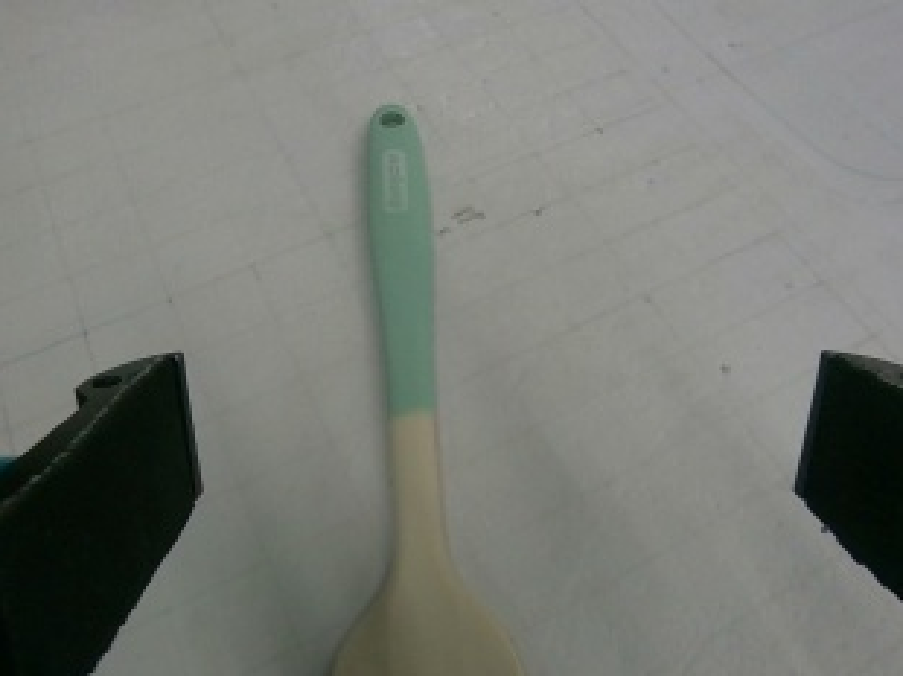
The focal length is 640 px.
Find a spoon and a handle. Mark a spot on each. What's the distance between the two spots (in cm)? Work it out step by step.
Spoon: pixel (426, 648), depth ~ 13.5 cm
Handle: pixel (400, 211), depth ~ 19.0 cm
Gap across the image ~ 10.6 cm
Depth gap = 19.0 - 13.5 = 5.5 cm
Straight-line distance = sqrt(gap across the image**2 + depth gap**2) = sqrt(10.6**2 + 5.5**2) = 11.9 cm
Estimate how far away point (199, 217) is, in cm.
19.0
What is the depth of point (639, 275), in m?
0.181
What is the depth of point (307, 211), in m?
0.191
